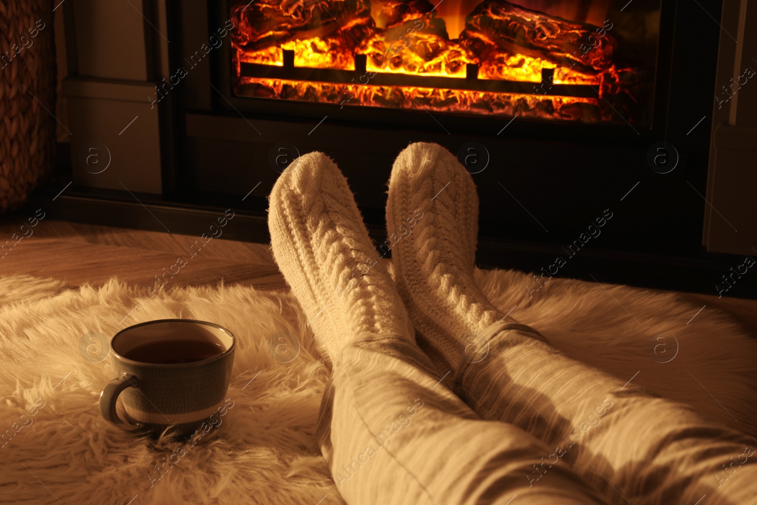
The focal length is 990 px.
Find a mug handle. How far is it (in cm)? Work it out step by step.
Position in the image: (112, 398)
Edge pixels: (116, 425), (118, 377)
Size in pixels = sqrt((118 - 116)^2 + (425 - 377)^2) = 48 px
Actual size: about 3.6 cm
Depth = focal length * actual size / size in pixels = 990 * 3.6 / 48 = 74.2 cm
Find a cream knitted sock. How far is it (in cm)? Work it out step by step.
Position in the image: (441, 256)
Edge pixels: (416, 145), (463, 363)
Size in pixels = sqrt((463 - 416)^2 + (363 - 145)^2) = 223 px
Actual size: about 22.7 cm
Depth = focal length * actual size / size in pixels = 990 * 22.7 / 223 = 100.8 cm
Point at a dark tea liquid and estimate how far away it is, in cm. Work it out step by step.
Position in the image: (175, 351)
Edge pixels: (124, 354), (224, 349)
Size in pixels = sqrt((224 - 124)^2 + (354 - 349)^2) = 100 px
Actual size: about 7.7 cm
Depth = focal length * actual size / size in pixels = 990 * 7.7 / 100 = 76.2 cm
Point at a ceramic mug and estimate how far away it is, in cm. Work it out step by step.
Position in the image: (168, 377)
Edge pixels: (100, 412), (233, 339)
Size in pixels = sqrt((233 - 100)^2 + (412 - 339)^2) = 152 px
Actual size: about 11.5 cm
Depth = focal length * actual size / size in pixels = 990 * 11.5 / 152 = 74.9 cm
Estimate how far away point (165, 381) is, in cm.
72.7
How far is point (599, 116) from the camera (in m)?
1.321
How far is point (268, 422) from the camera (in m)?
0.846
